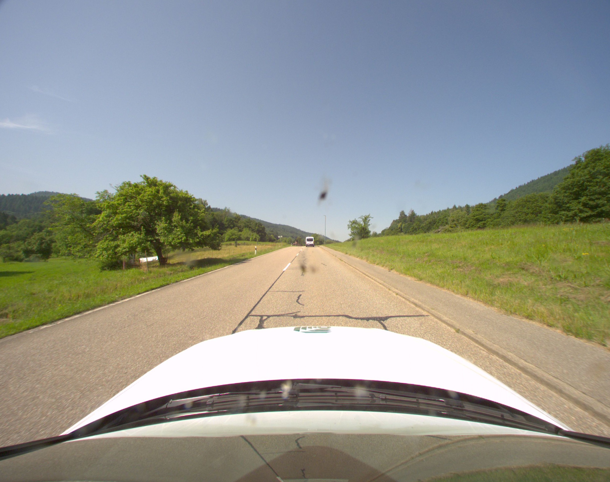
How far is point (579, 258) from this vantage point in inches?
204

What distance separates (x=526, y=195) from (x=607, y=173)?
30.7 m

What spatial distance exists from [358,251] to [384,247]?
13.6ft

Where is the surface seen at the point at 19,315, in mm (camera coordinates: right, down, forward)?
(-7119, 1852, 5608)

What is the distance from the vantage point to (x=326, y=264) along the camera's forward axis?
14.7m

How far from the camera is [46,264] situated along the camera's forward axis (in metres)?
69.6

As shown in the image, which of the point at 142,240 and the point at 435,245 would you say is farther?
the point at 142,240

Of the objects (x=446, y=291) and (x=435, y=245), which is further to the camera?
(x=435, y=245)

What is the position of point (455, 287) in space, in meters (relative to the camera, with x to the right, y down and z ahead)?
(3.93, 1.27, 6.16)

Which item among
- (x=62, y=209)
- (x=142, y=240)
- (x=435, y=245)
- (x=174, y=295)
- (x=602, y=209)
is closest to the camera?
(x=174, y=295)

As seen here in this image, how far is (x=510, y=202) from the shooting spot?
6805 cm

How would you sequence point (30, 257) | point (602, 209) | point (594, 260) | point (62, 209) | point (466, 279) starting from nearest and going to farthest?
point (594, 260) → point (466, 279) → point (62, 209) → point (602, 209) → point (30, 257)

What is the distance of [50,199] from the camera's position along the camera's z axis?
918 inches

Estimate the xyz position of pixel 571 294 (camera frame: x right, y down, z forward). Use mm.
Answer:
(4706, 966, 4098)

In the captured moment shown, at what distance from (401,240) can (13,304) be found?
1806 centimetres

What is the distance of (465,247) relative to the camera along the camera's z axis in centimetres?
906

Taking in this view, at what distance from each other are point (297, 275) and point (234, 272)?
11.9 feet

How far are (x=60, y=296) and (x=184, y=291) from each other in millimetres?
3506

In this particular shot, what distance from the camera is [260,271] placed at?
1225 centimetres

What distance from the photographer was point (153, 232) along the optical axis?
15.7 metres

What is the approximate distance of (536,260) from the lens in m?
5.86

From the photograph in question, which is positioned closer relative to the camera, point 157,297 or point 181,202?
point 157,297

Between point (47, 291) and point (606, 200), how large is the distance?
52491mm
